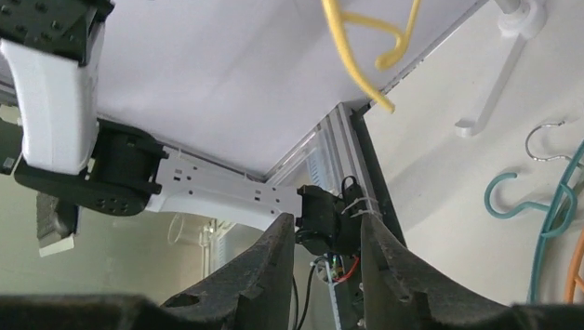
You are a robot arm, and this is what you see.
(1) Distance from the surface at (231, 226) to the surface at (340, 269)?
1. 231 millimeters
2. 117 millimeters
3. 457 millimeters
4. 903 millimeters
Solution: 3
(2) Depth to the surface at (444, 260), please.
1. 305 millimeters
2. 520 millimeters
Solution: 2
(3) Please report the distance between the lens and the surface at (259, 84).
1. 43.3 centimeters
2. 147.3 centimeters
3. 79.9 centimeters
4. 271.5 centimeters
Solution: 3
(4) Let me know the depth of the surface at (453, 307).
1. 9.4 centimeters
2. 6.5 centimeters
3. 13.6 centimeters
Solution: 2
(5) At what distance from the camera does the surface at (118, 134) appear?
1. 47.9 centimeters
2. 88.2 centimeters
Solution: 1
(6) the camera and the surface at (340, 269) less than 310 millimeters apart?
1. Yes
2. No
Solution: 2
